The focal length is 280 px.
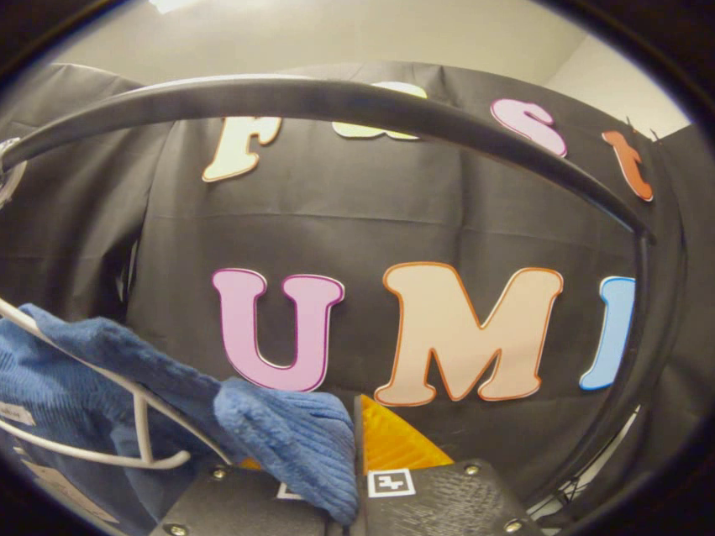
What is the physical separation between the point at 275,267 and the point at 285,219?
10.9 cm

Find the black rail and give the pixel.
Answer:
[324,104]

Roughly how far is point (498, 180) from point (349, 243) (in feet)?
1.105

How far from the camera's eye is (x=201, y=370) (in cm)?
49.0

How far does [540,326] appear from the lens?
40.3cm

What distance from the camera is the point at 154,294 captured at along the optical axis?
0.528 meters

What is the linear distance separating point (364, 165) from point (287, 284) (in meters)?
0.307

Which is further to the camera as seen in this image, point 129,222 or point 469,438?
point 129,222

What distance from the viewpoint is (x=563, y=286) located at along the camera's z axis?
0.404 metres

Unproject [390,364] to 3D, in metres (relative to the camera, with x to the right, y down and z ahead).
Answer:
(0.060, 0.191, 0.431)

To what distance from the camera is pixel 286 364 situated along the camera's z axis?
468mm

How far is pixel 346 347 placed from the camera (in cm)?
44.9

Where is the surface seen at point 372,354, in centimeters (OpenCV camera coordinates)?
(2.9, 17.3, 43.9)

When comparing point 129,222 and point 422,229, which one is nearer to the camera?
point 422,229

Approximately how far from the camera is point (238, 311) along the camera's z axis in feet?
1.614

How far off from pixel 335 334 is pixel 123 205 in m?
0.718

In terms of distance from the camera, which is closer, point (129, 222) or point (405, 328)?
point (405, 328)

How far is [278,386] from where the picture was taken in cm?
46.5
